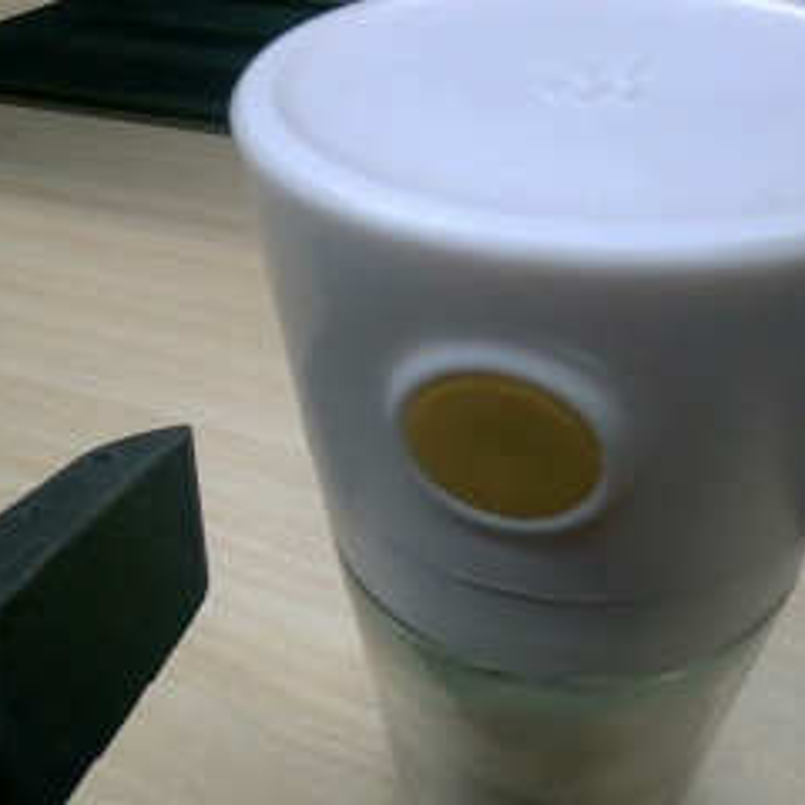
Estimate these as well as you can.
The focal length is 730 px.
Swinging the camera right or left would put the white cap at [612, 199] closer to the centre of view. Which is it?
[A] right
[B] left
Answer:
[A]
Picture a shutter sliding down over the image from the top. Which gets covered first: the white cap at [612, 199] or the yellow button at [504, 444]?
[A] the white cap
[B] the yellow button
Answer:
[A]
If y counts upward from the bottom of the image, does min(y of the white cap at [612, 199], y of the yellow button at [504, 444]) equal the y of the white cap at [612, 199]?
[A] no
[B] yes
Answer:
[A]
Is the white cap at [612, 199] neither right of the centre nor in the exact middle of the photo?
[A] yes
[B] no
Answer:
[B]
